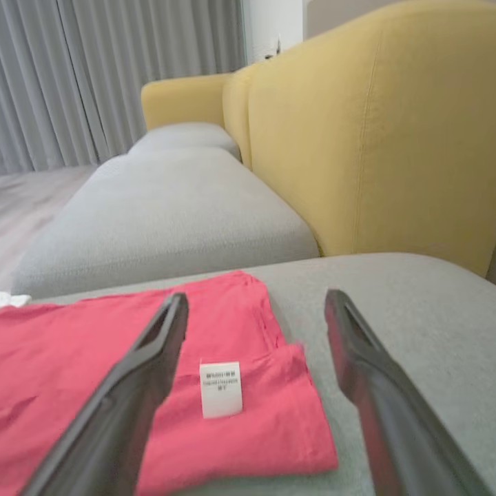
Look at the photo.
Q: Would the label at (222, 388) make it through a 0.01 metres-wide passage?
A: No
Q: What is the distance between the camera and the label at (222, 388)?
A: 21.4 centimetres
